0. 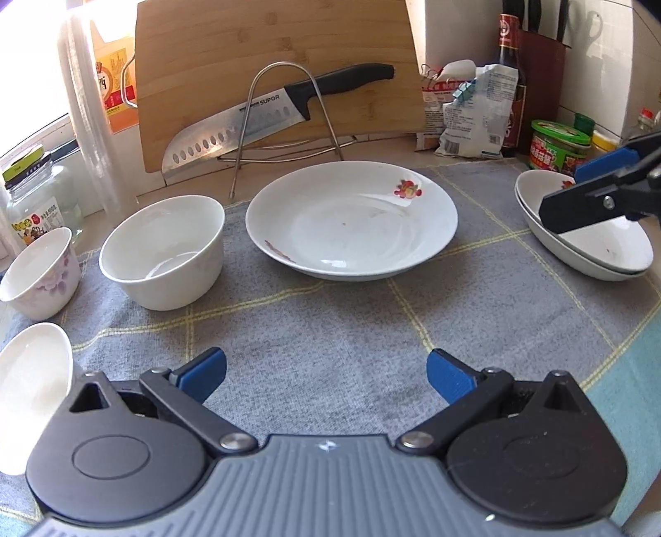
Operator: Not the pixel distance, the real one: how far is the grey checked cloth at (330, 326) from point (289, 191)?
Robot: 15.4 cm
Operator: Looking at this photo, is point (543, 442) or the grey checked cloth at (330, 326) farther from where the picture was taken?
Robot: the grey checked cloth at (330, 326)
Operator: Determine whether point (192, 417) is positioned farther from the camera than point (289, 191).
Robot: no
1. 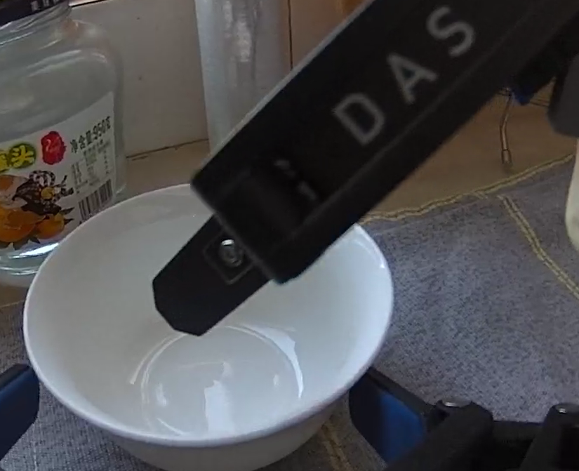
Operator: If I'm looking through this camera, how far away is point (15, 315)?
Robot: 20.6 cm
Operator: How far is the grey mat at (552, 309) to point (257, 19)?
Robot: 19.0 cm
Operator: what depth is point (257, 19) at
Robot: 23.7 cm
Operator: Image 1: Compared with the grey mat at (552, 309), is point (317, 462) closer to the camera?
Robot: yes
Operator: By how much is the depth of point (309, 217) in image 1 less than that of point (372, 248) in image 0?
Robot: 18.7 cm
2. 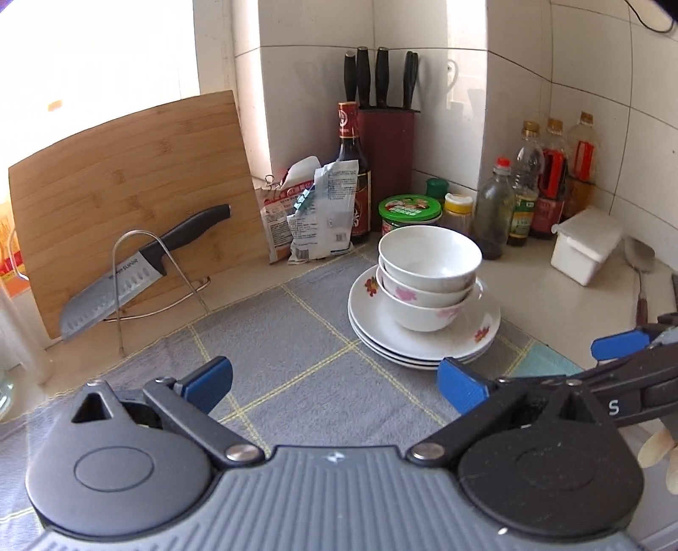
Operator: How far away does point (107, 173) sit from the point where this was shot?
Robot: 30.7 cm
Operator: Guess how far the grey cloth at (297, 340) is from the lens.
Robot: 37.1 cm
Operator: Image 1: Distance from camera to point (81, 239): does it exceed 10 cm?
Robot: yes
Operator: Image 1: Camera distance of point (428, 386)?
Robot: 18.5 cm
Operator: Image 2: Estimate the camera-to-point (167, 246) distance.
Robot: 34.8 cm
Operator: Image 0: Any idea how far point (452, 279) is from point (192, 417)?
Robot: 20.9 cm
